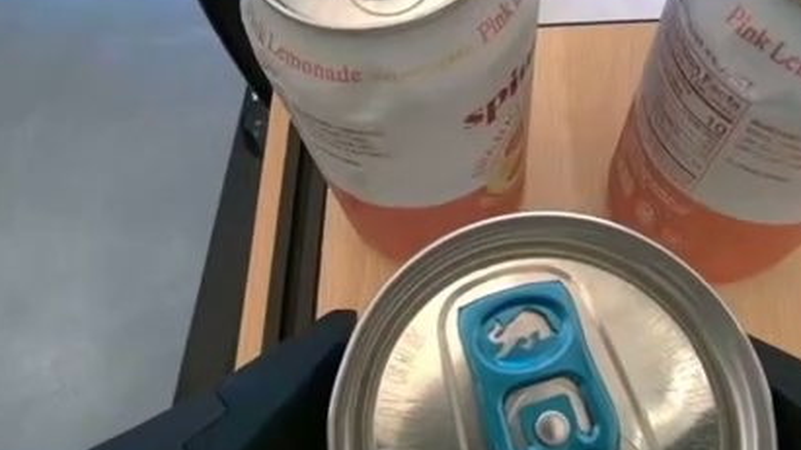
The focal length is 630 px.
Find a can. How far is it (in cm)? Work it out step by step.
Position in the image: (552, 431)
Edge pixels: (334, 395), (768, 395)
Span in the image = 768 − 334 = 434 px
Real span ≈ 5.2 cm
Distance = focal length × real span ÷ span in the image = 630 × 5.2 ÷ 434 = 7.5 cm
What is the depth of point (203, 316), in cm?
62.5
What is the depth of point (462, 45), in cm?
11.8
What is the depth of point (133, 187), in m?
1.20
